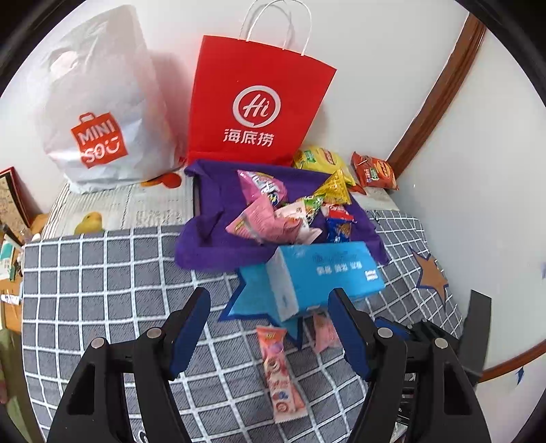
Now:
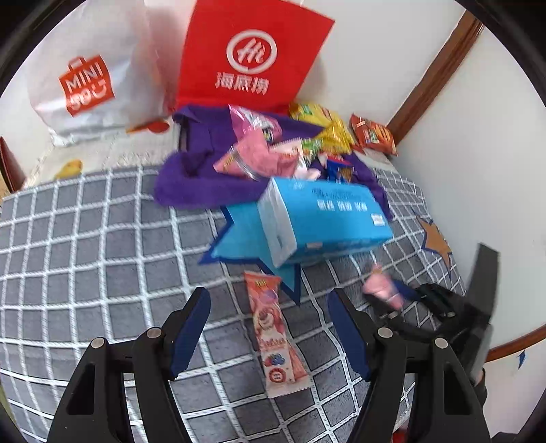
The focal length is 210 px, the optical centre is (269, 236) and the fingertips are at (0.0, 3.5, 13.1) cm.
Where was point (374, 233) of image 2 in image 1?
[367, 288]
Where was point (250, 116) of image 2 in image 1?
[257, 180]
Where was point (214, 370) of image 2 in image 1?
[233, 403]
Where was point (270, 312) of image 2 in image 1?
[277, 360]
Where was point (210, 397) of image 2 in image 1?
[230, 423]
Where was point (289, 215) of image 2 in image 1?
[292, 282]
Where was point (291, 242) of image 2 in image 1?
[294, 305]
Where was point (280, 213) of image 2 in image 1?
[285, 277]
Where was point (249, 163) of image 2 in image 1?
[257, 230]
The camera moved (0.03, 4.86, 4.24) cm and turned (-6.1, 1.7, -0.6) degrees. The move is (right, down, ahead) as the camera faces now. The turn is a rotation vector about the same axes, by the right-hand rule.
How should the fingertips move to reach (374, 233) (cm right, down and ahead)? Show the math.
Same point in image 1: (367, 288)
Lens distortion: too large to triangulate
Depth ≈ 22.9 cm
Right of the camera ≈ 12.6 cm
Down from the camera ≈ -0.4 cm
From the fingertips = (right, down, depth) − fingertips = (12.6, -0.4, 22.9) − (0.0, 3.5, 13.1) = (12.6, -3.9, 9.8) cm
Between the fingers? no
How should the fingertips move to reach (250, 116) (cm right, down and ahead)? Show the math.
Same point in image 1: (257, 180)
Lens distortion: too large to triangulate
Depth ≈ 25.2 cm
Right of the camera ≈ -2.5 cm
Down from the camera ≈ -16.3 cm
From the fingertips = (right, down, depth) − fingertips = (-2.5, -16.3, 25.2) − (0.0, 3.5, 13.1) = (-2.5, -19.8, 12.1) cm
Between the fingers? no
